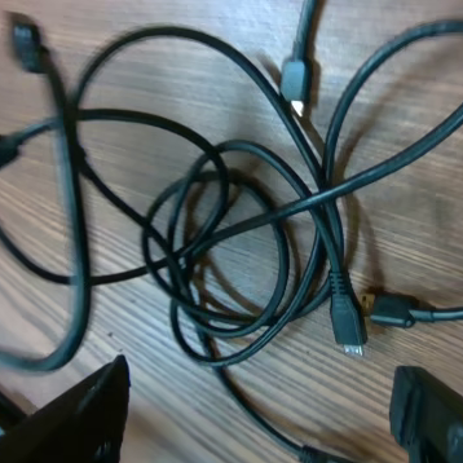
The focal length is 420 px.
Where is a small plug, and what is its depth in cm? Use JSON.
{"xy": [298, 70], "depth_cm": 20.3}
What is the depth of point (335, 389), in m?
0.227
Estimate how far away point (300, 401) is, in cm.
24.1
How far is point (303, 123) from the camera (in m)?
0.214
